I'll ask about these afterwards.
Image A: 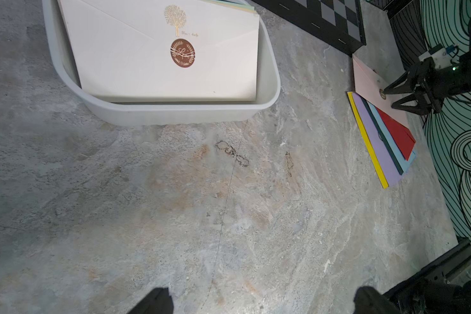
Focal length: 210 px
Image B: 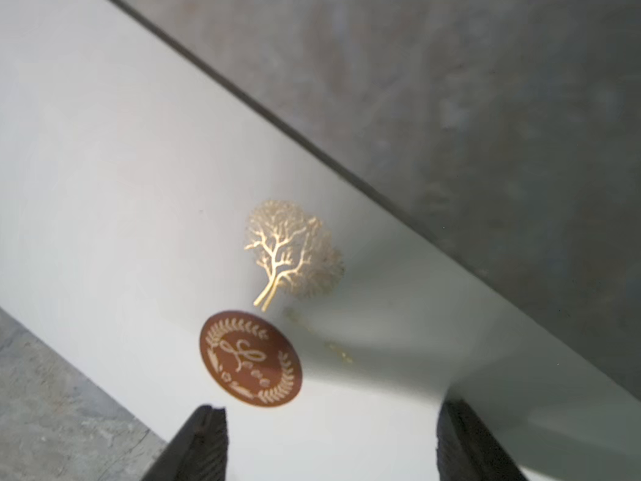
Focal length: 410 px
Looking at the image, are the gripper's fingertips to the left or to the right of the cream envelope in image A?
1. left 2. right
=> 2. right
